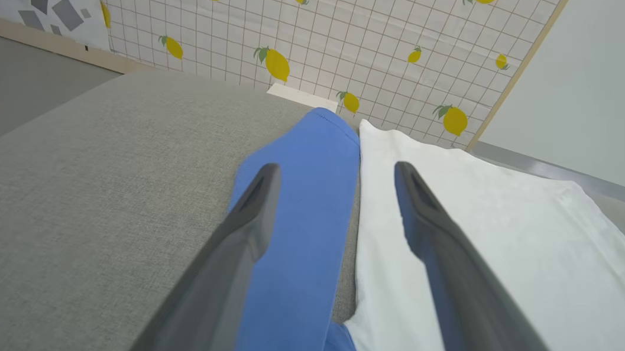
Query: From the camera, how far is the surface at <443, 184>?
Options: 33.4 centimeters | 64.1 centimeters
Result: 33.4 centimeters
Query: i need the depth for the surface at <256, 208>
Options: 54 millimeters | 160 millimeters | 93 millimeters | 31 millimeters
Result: 93 millimeters
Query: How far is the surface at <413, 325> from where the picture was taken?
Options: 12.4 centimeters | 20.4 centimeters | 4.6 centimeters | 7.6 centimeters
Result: 20.4 centimeters
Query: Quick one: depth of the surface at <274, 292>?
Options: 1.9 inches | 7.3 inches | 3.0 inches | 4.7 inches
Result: 7.3 inches
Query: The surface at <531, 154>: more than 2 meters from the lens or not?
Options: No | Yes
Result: No
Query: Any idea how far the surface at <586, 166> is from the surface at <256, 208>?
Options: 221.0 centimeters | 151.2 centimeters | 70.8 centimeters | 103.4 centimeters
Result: 151.2 centimeters
